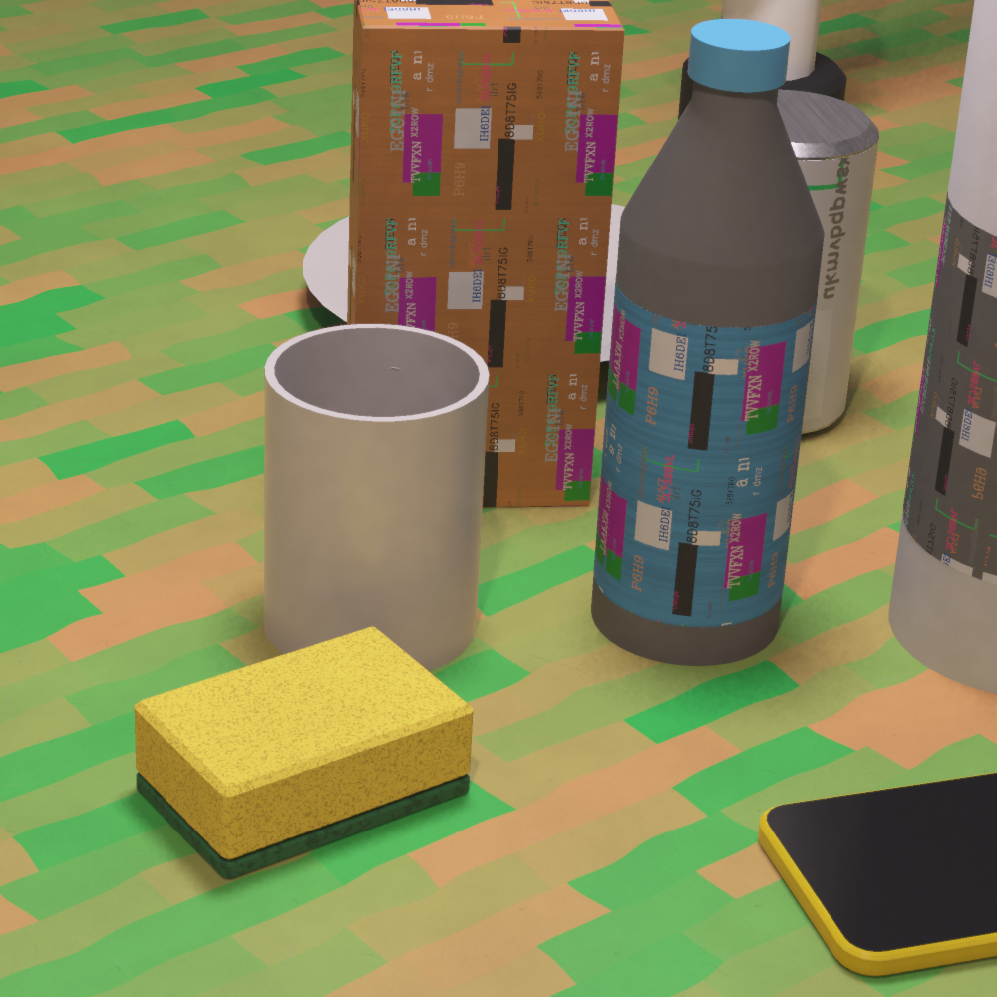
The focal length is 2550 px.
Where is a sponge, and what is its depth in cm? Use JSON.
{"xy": [301, 750], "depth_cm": 73.2}
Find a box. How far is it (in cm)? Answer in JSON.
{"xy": [493, 210], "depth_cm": 87.3}
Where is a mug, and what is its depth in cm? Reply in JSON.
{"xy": [374, 489], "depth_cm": 79.1}
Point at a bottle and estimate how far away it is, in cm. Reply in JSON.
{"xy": [708, 367], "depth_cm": 78.9}
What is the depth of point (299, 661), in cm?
77.3
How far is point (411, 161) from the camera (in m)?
0.86
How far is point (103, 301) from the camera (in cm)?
107.3
